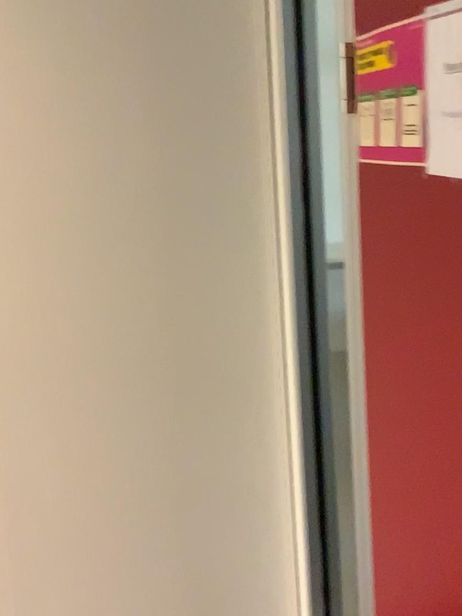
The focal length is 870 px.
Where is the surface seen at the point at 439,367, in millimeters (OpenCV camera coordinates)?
(310, 89, 1302)

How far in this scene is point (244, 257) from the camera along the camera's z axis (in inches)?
84.7

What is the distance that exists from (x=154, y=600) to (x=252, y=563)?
10.6 inches

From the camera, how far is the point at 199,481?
2.23 meters

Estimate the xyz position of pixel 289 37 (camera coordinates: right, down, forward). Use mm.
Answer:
(133, -617, 1983)

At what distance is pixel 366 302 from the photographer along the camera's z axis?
163 cm

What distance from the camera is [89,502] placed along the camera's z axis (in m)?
2.18

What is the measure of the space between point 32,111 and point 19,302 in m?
0.45

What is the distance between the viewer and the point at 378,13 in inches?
56.2

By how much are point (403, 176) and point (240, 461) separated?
42.8 inches

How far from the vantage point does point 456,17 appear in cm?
113

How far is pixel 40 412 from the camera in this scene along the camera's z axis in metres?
2.12

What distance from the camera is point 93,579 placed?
2.23 meters

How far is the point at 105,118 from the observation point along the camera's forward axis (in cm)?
202

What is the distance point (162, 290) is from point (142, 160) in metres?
0.32

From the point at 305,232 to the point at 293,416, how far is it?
0.48m

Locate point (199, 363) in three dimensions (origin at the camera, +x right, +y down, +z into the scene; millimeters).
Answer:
(-79, 139, 2176)
